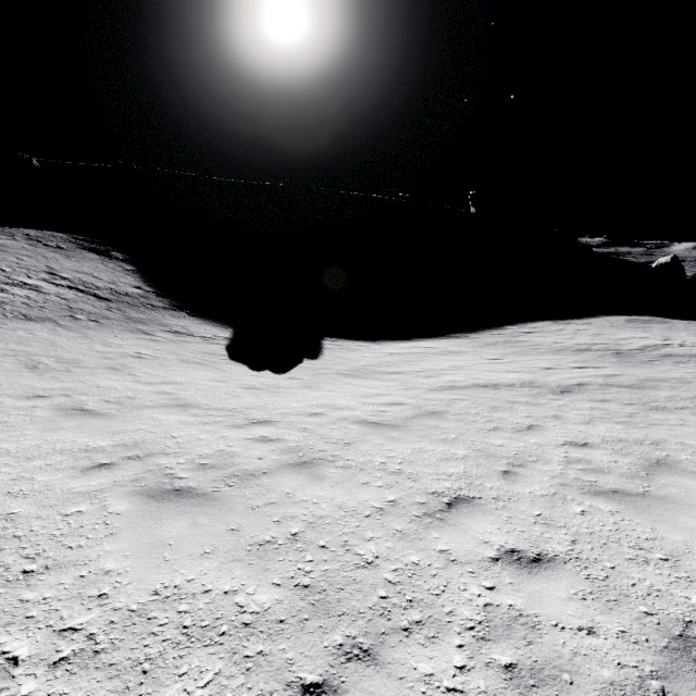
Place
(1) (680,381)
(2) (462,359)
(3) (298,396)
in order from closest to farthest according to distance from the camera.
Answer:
(3) (298,396)
(1) (680,381)
(2) (462,359)

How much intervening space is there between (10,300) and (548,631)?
2185cm

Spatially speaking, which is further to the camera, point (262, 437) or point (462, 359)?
point (462, 359)

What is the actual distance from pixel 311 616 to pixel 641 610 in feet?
8.73

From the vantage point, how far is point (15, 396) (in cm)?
722

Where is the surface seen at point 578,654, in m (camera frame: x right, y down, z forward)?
(1.61, 2.14, 2.44)

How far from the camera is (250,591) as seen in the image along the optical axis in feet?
9.38

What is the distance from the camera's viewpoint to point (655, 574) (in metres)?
3.23

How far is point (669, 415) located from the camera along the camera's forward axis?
27.4 feet

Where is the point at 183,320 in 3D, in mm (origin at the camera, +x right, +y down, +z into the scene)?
(-9550, -1607, 20172)

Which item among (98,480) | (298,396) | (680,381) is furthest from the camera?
(680,381)

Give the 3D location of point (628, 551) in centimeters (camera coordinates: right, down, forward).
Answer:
(285, 208, 355)

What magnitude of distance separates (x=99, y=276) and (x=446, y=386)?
25.0 metres

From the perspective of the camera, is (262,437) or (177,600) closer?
(177,600)

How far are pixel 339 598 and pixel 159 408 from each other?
20.4 feet

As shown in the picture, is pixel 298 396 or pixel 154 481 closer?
pixel 154 481

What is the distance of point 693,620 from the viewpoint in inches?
108

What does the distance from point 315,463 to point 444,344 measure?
16893 mm

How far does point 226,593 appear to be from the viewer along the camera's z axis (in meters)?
2.82

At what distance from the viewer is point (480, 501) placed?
14.6ft

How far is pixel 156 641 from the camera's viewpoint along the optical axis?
94.3 inches

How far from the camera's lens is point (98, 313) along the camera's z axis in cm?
1747

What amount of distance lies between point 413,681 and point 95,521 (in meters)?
3.35
